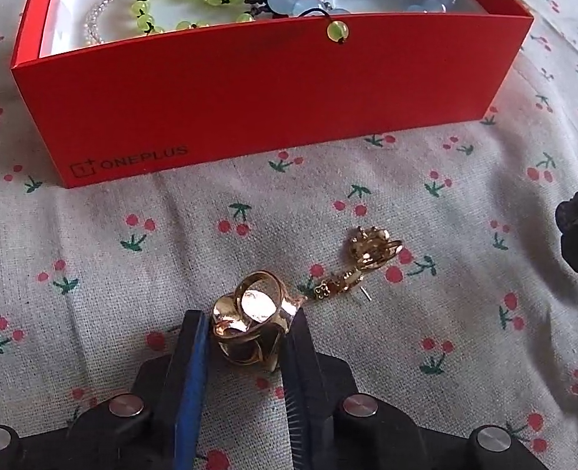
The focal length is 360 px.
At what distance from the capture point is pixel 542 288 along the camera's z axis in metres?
0.141

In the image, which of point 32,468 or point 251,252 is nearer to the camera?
point 32,468

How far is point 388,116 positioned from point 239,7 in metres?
0.069

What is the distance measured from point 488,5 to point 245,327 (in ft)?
0.517

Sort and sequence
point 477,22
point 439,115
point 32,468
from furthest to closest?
1. point 439,115
2. point 477,22
3. point 32,468

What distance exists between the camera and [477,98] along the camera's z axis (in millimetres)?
164

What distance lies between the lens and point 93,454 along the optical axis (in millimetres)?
64

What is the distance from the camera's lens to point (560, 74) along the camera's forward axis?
0.658ft

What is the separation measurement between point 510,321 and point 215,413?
0.100 m

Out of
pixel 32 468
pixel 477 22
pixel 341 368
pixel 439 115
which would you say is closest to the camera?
pixel 32 468

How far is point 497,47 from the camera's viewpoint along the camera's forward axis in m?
0.140

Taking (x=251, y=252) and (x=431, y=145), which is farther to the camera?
(x=431, y=145)

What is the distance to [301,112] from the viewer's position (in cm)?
14.4

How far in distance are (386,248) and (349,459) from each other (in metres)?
0.081

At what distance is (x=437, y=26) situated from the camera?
12.4 cm

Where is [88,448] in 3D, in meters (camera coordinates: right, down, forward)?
(-0.035, 0.039, 0.065)

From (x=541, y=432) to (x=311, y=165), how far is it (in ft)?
0.409

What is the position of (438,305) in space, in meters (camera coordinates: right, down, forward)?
(0.049, 0.023, 0.136)

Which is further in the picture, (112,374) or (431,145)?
(431,145)

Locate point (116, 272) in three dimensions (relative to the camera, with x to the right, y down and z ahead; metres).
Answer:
(-0.053, 0.012, 0.127)

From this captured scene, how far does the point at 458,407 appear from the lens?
4.66 inches

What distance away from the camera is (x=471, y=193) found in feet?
0.517

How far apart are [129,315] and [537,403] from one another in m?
0.133
